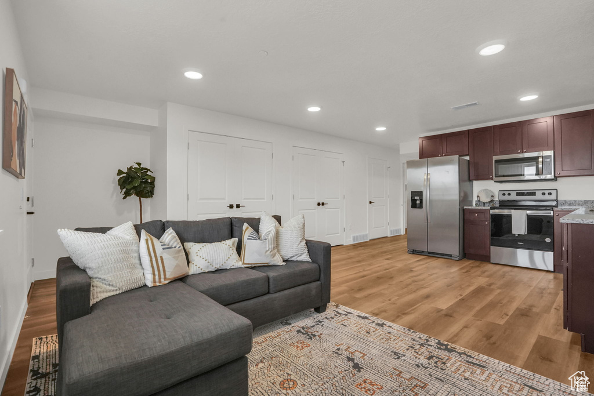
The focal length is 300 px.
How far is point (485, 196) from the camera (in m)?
5.184
